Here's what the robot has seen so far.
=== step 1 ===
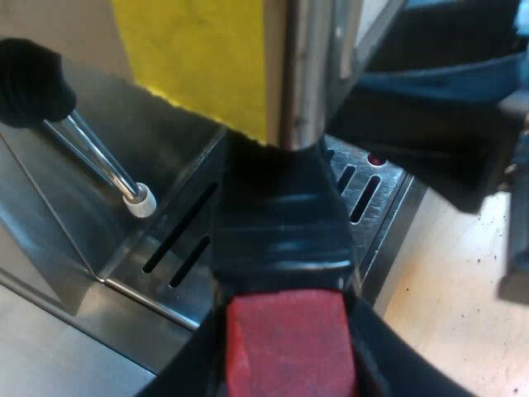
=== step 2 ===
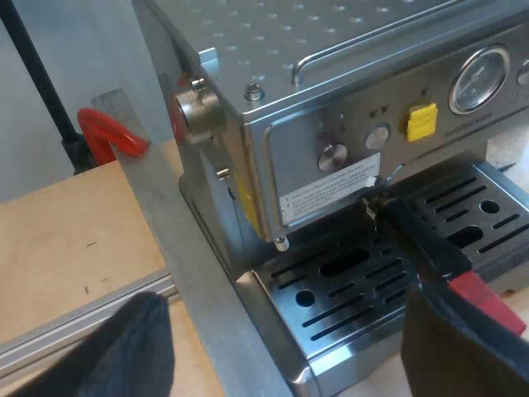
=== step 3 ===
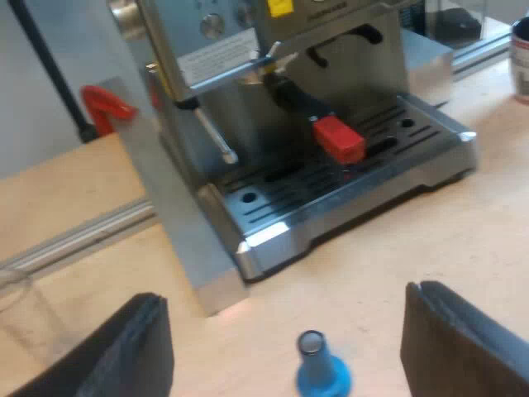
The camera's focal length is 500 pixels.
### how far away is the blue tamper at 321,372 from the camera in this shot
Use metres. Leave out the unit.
0.421

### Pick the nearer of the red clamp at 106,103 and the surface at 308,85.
surface at 308,85

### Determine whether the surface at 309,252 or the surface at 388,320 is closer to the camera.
surface at 388,320

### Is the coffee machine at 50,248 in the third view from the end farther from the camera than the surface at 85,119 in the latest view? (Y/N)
N

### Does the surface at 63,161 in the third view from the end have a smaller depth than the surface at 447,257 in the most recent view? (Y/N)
Y

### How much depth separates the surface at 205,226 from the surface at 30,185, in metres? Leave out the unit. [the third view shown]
0.222

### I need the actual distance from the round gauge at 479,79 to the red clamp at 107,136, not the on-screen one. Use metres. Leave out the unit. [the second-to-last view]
0.507

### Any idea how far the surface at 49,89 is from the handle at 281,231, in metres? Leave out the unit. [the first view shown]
0.099

